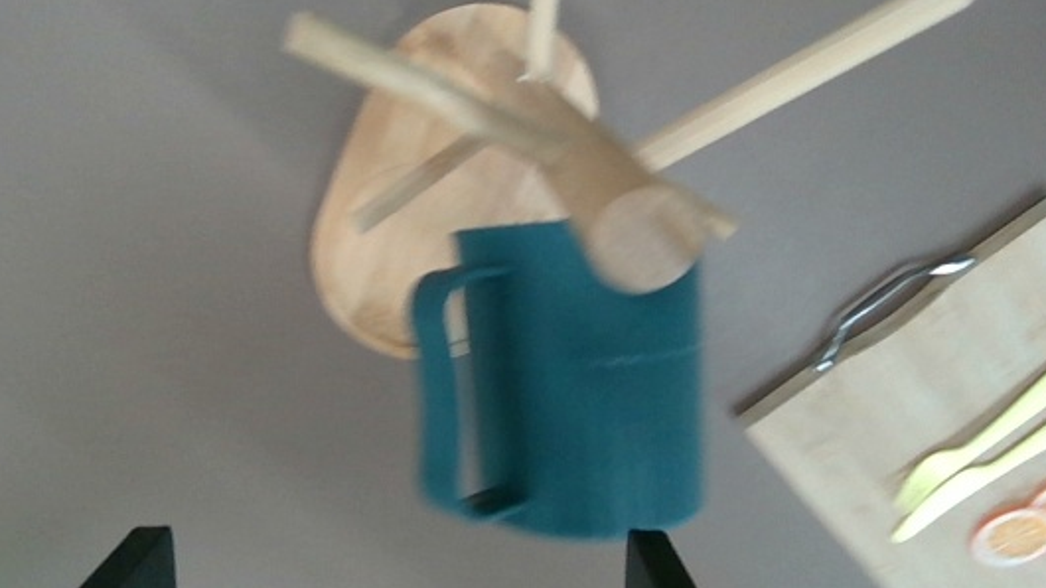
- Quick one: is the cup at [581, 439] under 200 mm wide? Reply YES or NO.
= YES
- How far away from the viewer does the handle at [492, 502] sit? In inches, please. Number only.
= 9.2
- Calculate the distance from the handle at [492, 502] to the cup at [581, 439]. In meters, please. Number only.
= 0.035
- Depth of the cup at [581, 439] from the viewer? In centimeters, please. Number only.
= 22.4
